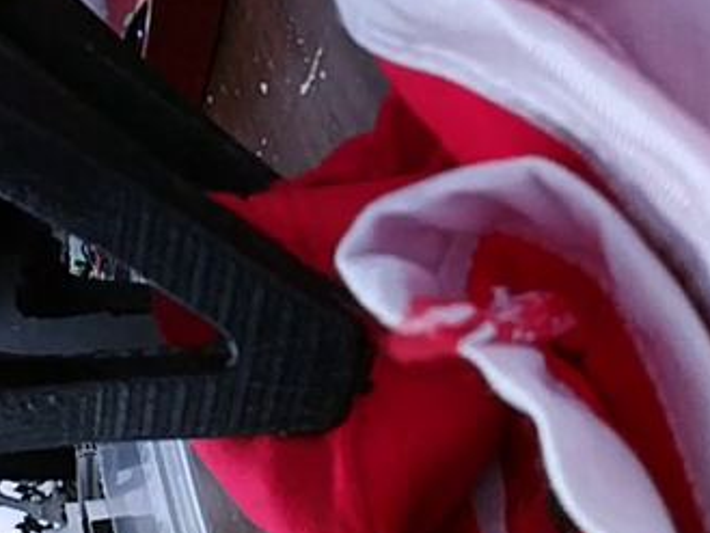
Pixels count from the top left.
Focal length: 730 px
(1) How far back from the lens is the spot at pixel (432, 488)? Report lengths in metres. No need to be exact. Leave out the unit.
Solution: 0.09
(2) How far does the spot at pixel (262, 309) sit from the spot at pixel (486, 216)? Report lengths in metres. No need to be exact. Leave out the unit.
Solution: 0.03
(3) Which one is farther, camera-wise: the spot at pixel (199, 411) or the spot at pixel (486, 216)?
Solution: spot at pixel (199, 411)
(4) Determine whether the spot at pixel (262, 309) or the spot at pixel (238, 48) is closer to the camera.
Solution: spot at pixel (262, 309)
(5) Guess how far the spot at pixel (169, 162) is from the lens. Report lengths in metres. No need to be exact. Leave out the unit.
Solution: 0.11
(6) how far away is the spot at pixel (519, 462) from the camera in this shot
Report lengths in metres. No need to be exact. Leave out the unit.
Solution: 0.10
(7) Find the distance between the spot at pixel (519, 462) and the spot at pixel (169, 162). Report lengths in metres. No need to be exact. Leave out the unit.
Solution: 0.07
